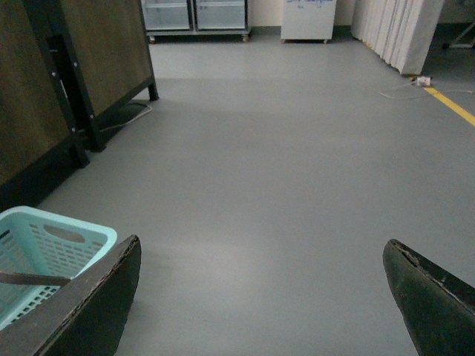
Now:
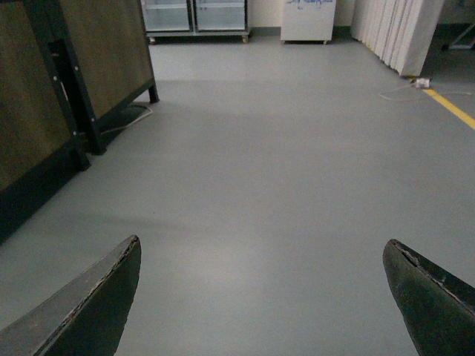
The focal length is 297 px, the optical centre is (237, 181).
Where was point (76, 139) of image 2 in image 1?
[74, 135]
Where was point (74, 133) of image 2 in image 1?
[73, 130]
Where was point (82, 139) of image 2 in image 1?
[81, 136]
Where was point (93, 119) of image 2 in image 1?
[92, 116]
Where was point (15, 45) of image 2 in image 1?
[13, 40]
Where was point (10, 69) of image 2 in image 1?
[8, 64]
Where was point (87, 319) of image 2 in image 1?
on the gripper
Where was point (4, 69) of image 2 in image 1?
[1, 64]
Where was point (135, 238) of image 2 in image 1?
on the gripper
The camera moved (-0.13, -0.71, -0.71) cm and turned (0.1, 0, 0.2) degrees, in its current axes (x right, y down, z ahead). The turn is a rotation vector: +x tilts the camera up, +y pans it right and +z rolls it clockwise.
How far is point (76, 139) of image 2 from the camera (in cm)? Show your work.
Same point in image 1: (74, 135)
Lens distortion: small
With the camera's turn undone = (74, 135) rotated by (-0.1, 0, -0.2) degrees = (74, 136)
Shift in y = 136 − 139 = -3 px, too small to triangulate
Depth ≈ 108.8 cm
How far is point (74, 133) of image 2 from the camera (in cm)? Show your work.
Same point in image 1: (73, 130)
Lens distortion: small
With the camera's turn undone = (73, 130) rotated by (-0.1, 0, -0.2) degrees = (73, 131)
Shift in y = 131 − 133 = -2 px, too small to triangulate
Depth ≈ 107.8 cm
